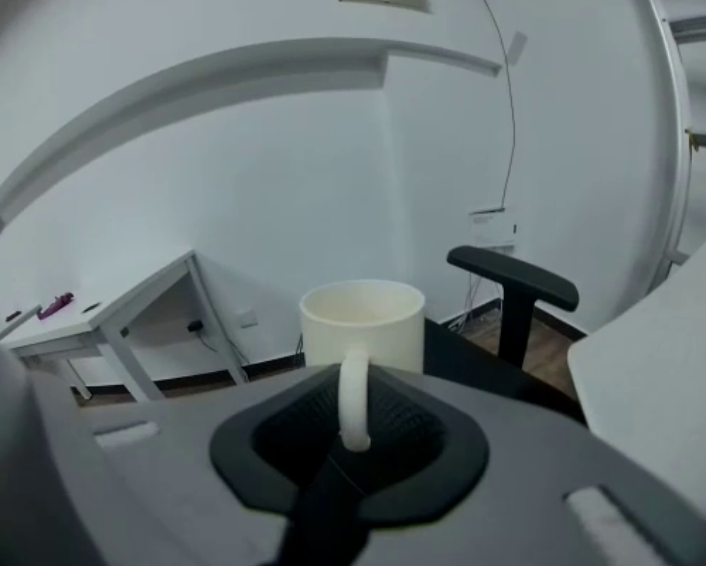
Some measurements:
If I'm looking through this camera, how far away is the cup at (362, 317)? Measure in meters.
That's 0.142 m.

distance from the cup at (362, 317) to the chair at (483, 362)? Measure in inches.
Just about 14.0 in.

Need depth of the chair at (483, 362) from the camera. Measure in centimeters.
36.5 cm or so.

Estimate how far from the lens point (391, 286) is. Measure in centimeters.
Point (391, 286) sits about 13.6 cm away.

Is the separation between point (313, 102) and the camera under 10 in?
no

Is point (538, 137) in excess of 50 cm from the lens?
yes

